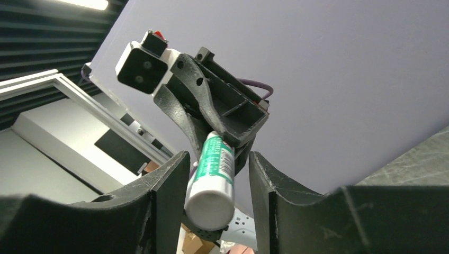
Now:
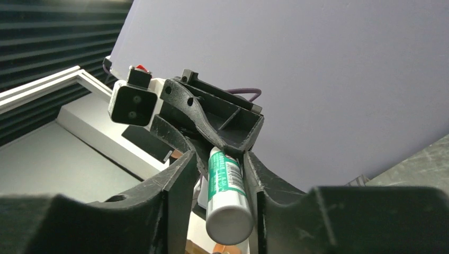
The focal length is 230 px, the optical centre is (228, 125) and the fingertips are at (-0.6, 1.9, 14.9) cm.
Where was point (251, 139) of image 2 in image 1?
[252, 133]
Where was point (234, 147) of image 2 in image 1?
[234, 136]
